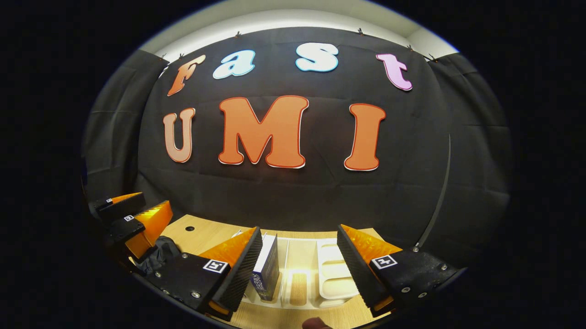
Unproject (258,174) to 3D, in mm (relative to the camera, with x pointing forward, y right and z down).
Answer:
(577, -142, 24)

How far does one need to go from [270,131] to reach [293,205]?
0.356 metres

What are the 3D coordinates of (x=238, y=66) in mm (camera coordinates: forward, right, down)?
(463, -245, -520)

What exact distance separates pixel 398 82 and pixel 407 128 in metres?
0.248

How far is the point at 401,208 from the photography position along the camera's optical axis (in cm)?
58.1

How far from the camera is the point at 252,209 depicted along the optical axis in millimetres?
635

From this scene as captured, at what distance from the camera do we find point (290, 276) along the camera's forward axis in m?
0.357

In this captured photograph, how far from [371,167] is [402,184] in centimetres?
21.1

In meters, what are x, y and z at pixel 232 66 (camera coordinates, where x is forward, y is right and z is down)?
(0.464, -0.278, -0.531)

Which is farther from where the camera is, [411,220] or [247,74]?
[411,220]

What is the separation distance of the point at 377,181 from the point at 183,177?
948 mm

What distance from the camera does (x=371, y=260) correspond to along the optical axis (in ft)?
0.221

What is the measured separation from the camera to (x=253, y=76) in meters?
0.472

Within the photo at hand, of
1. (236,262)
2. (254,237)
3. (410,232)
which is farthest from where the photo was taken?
(410,232)

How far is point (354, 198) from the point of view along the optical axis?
58.2 centimetres

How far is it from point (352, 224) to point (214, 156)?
73.6 cm

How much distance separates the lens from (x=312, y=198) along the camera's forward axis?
0.595 meters

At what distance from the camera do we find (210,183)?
61.6cm

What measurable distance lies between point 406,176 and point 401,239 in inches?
18.14

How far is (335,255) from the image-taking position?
30.0 centimetres

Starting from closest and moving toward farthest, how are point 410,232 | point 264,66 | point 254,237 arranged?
point 254,237
point 264,66
point 410,232

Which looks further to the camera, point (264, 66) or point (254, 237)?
point (264, 66)
